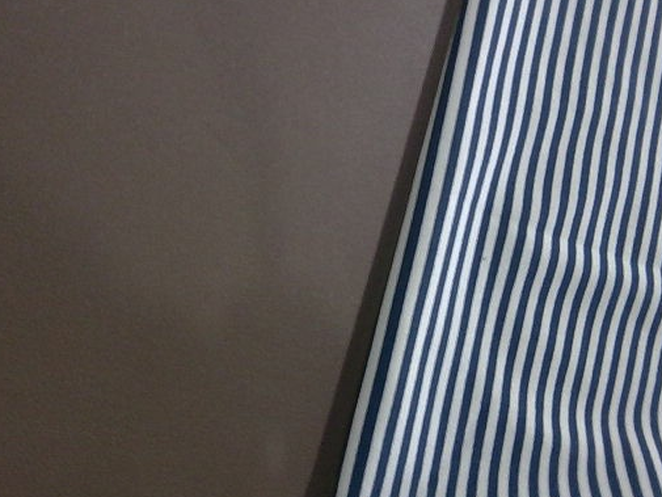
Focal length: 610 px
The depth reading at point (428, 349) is 0.18 m.
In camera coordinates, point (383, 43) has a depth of 0.18 m.
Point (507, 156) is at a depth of 0.19 m.
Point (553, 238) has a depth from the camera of 0.19 m.
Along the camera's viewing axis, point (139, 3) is 0.16 m out.
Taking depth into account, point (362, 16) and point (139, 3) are 0.06 m apart.
